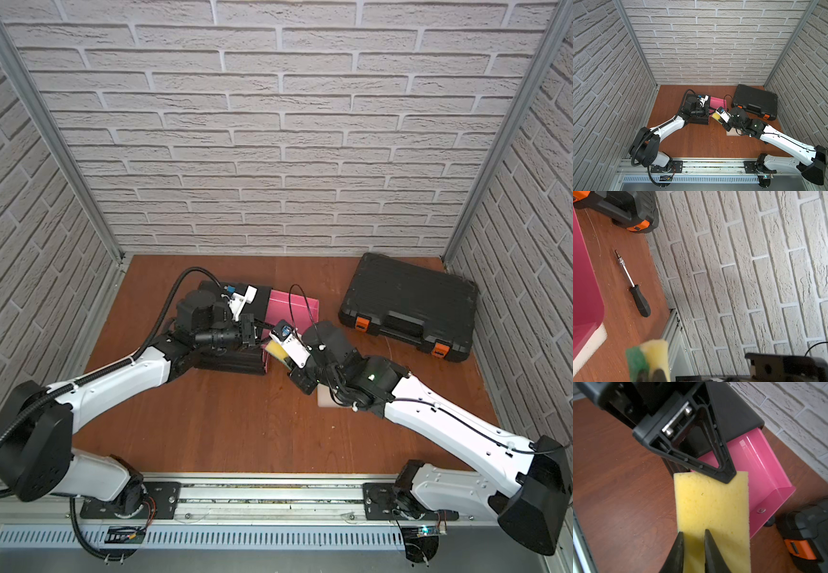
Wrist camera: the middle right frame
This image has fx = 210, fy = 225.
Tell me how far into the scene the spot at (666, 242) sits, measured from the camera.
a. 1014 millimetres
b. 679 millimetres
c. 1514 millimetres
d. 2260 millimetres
b.
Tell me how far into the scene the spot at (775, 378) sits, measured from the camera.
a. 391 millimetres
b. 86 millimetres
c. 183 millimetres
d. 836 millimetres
c.
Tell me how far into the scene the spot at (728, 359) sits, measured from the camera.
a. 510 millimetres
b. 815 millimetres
b.
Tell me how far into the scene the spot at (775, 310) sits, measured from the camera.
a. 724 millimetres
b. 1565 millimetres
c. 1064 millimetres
a.
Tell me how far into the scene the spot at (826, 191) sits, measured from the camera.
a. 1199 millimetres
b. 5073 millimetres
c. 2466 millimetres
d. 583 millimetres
d.
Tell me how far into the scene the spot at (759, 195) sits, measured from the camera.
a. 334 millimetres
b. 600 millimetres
b.
